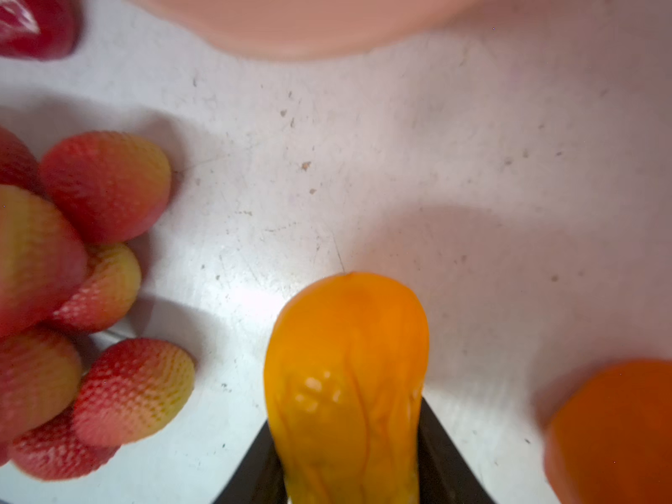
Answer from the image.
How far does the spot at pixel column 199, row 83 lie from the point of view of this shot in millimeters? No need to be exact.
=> Around 112 mm
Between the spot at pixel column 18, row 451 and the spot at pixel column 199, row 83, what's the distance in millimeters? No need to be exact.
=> Around 147 mm
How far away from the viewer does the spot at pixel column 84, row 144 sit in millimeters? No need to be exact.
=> Around 96 mm
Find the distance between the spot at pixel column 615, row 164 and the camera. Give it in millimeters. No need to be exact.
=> Around 92 mm
